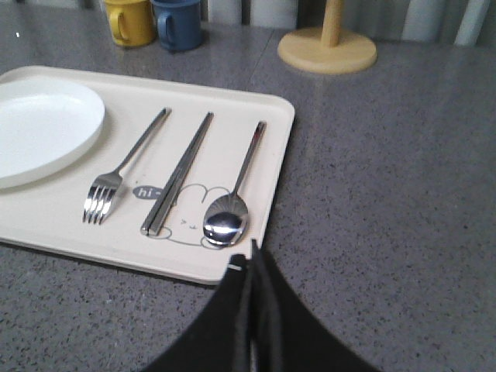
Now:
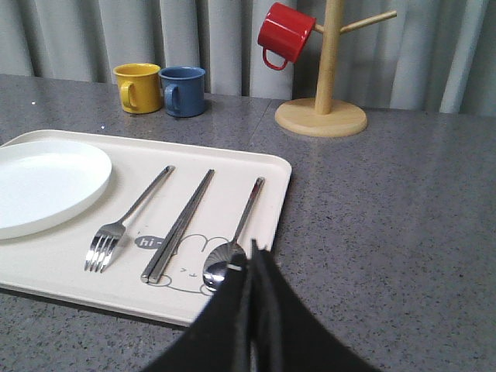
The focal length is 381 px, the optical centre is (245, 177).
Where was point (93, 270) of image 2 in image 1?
[91, 223]
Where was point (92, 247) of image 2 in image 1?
[89, 198]
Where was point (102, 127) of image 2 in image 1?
[93, 63]
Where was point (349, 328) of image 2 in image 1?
[350, 282]
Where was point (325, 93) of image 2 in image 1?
[333, 23]
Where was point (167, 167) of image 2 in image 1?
[164, 110]
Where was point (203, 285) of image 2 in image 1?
[203, 237]
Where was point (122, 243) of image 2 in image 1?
[120, 194]
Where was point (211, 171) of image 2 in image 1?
[210, 114]
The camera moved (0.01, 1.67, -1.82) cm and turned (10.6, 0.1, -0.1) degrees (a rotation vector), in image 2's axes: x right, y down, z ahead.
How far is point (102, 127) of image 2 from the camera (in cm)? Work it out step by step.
Match in image 1: (93, 63)
Lens distortion: small
Without the rotation = (93, 63) rotated by (-10.6, -0.1, 0.1) degrees = (98, 136)
Shift in y = 136 - 127 = 9 px, too small to triangulate
Depth by eye: about 58.6 cm
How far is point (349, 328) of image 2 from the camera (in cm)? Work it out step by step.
Match in image 1: (350, 282)
Lens distortion: small
Without the rotation = (350, 282) rotated by (-10.6, -0.1, 0.1) degrees = (357, 363)
Shift in y = 363 - 328 = 35 px
Pixels from centre = 363 - 177 = 186 px
Depth = (focal length * move down - pixels from centre * move ahead) / shift = (381 * 1.67 - 186 * (-1.82)) / 35 = (636.27 - (-338.52)) / 35 = 974.79 / 35 = 27.9 cm
